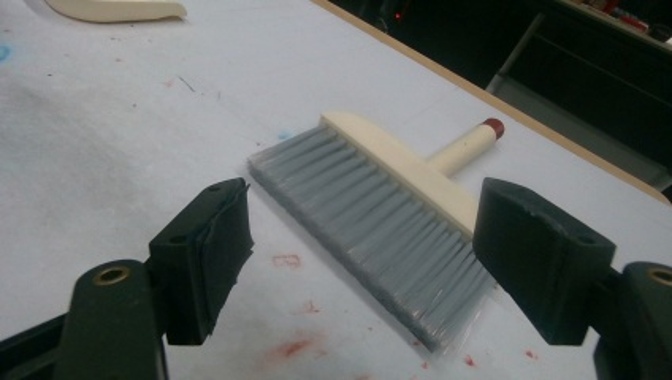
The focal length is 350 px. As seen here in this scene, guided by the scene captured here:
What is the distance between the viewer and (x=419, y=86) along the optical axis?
0.392 m

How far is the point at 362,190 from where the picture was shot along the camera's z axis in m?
0.212

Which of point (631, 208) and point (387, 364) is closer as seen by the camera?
point (387, 364)

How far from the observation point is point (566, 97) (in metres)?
1.442

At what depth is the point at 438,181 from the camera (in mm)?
227

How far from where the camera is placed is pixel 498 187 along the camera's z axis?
0.092 meters

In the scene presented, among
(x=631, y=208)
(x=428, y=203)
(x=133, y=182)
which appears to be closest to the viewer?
(x=133, y=182)

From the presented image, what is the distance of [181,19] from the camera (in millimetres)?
335

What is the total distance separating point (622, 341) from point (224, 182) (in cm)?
9.3

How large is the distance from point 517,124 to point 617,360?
38.5cm

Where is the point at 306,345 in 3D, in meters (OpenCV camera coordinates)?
(-0.013, 0.069, 0.152)

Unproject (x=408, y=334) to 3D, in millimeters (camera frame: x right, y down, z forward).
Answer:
(36, 72, 170)

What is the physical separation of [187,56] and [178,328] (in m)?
0.278

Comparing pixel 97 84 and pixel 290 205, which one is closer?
pixel 290 205

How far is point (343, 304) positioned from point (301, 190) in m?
0.068

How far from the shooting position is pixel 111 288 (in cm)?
6.1

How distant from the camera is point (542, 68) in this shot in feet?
4.741

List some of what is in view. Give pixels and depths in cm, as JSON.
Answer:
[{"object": "hand brush", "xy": [397, 206], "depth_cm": 21.0}]
